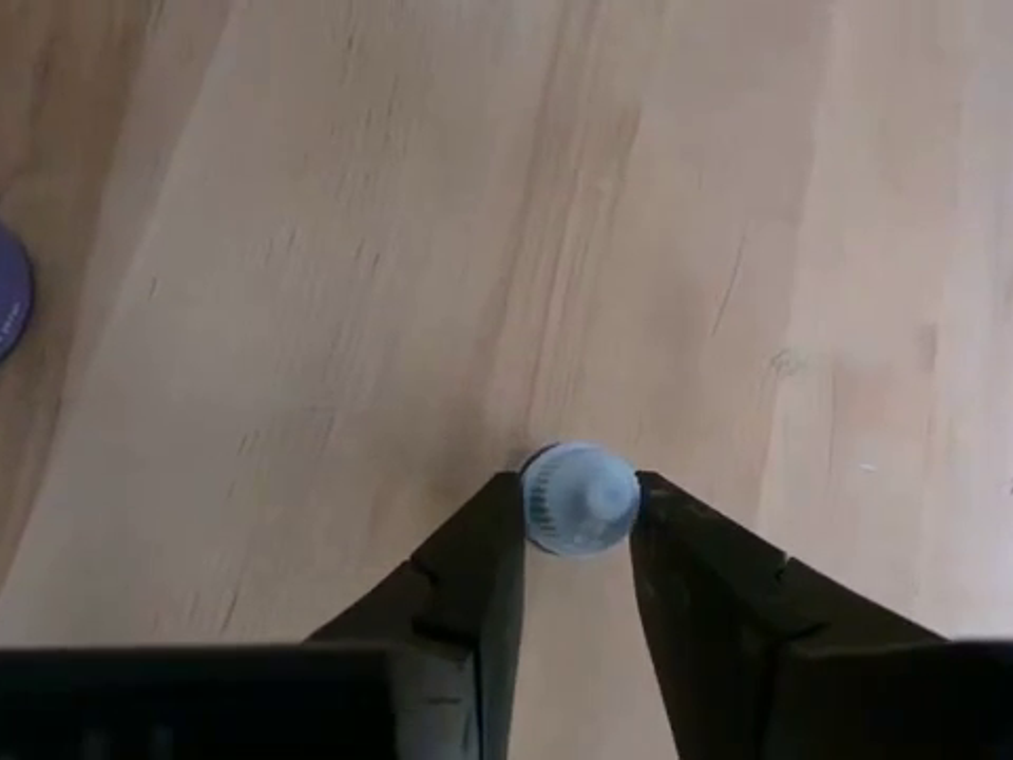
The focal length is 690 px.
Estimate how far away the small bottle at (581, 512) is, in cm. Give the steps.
True span ~ 1.7 cm
Edge pixels: (581, 442), (581, 556)
Span in pixels = 556 - 442 = 114 px
Distance from the camera = focal length * true span / span in pixels = 690 * 1.7 / 114 = 10.3 cm
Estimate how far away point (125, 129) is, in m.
0.126
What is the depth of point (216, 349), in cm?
12.4
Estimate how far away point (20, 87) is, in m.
0.121
